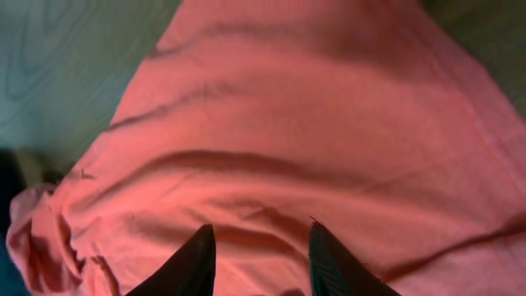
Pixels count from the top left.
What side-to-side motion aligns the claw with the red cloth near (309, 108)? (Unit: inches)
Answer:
Roughly 1.3 in right for the red cloth near (309, 108).
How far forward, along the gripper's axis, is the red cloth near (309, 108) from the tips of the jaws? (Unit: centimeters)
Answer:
The red cloth near (309, 108): 11.1 cm.
